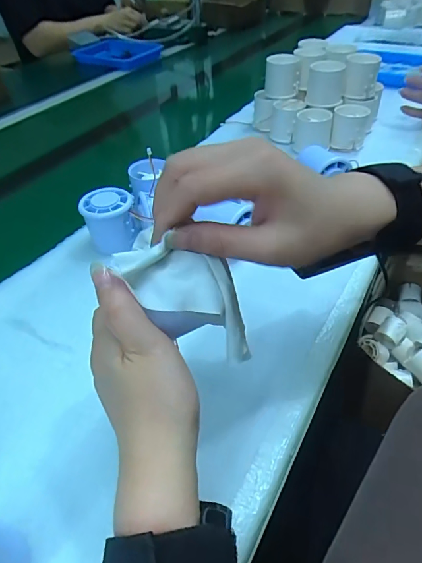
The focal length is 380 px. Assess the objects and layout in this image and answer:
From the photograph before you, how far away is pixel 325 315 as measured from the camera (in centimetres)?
35.3

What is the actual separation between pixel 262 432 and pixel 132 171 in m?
0.336

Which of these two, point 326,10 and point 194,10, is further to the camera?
point 326,10

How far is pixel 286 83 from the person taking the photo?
60.4cm

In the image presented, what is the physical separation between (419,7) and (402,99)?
3.040ft

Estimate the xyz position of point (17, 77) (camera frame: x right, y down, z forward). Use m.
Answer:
(-0.670, -0.707, 1.318)

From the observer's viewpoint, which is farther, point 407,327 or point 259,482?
point 407,327

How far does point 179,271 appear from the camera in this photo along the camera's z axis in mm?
197

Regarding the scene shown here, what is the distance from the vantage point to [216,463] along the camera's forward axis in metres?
0.260

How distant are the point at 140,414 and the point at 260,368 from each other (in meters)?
0.156

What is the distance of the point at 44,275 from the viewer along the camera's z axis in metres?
0.411

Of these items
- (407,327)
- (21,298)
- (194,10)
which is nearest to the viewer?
(21,298)

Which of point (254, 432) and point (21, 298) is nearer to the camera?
point (254, 432)

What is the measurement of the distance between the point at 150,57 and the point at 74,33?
28.8 centimetres

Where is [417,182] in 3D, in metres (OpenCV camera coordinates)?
(0.114, -0.054, 0.210)

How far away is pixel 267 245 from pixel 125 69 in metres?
1.028

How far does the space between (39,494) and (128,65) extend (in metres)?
1.055

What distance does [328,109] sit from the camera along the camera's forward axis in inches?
22.76

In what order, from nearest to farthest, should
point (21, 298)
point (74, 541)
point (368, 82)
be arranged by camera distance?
point (74, 541) → point (21, 298) → point (368, 82)

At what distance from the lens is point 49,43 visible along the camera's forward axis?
1187 mm

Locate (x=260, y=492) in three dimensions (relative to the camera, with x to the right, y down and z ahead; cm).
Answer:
(3.2, 13.9, 25.1)

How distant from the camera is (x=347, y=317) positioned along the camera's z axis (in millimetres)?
357

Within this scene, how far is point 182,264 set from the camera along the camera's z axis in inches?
7.79
